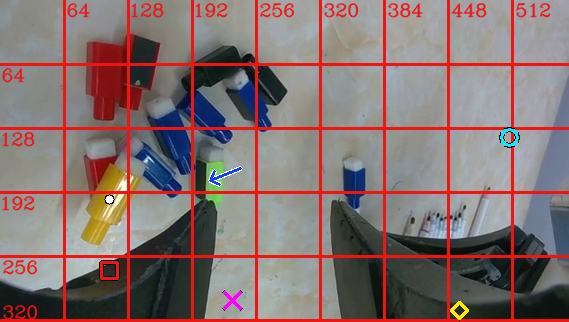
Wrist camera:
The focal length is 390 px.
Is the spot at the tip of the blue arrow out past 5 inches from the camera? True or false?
true
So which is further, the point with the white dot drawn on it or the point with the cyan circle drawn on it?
the point with the cyan circle drawn on it
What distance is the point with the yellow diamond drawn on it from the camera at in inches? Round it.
2 inches
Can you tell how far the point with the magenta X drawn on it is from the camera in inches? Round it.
10 inches
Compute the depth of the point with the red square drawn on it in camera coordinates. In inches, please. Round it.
3 inches
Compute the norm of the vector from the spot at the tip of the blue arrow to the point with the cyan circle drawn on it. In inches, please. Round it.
18 inches
